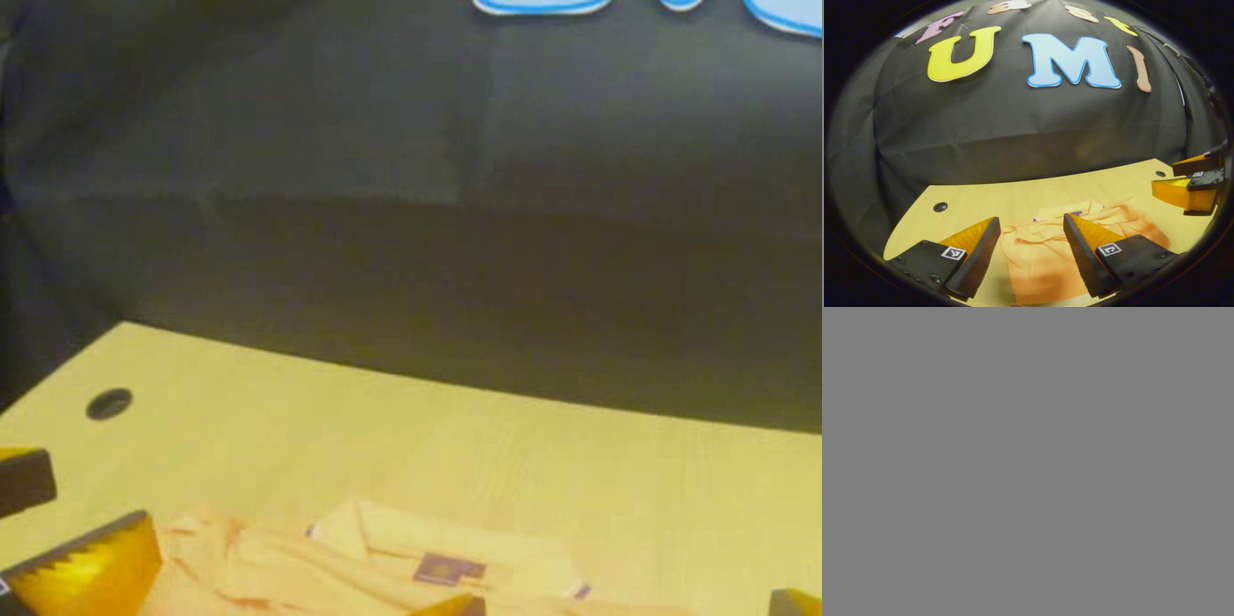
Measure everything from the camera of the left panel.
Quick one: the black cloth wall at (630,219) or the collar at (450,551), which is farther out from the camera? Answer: The more distant is the black cloth wall.
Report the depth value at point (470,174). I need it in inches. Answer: Maybe 16.9 in.
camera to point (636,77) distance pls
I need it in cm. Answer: The depth is 35.1 cm.
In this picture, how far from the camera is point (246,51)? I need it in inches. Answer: Close to 19.1 in.
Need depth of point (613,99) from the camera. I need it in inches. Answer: Its depth is about 14.3 in.
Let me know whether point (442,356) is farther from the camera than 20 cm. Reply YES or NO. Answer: YES
